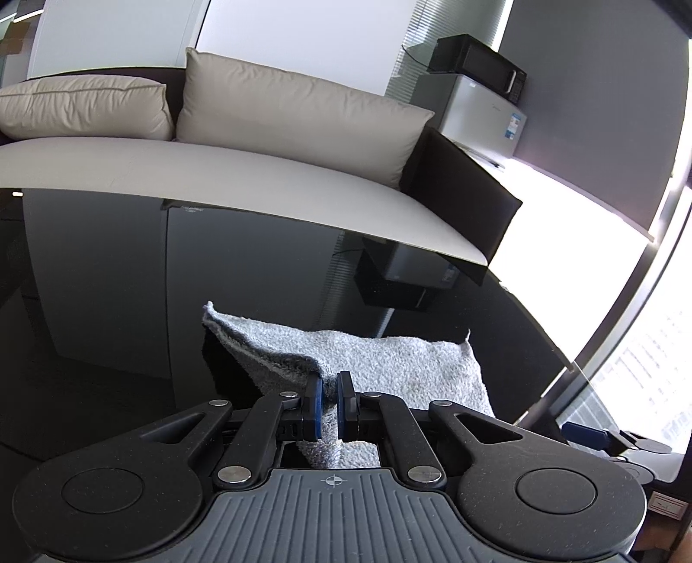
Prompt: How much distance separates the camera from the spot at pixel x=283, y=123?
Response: ~102.3 cm

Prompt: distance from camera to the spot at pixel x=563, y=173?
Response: ~111.0 cm

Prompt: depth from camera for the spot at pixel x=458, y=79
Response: ~116.2 cm

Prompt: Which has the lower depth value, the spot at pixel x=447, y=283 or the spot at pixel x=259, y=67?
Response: the spot at pixel x=447, y=283

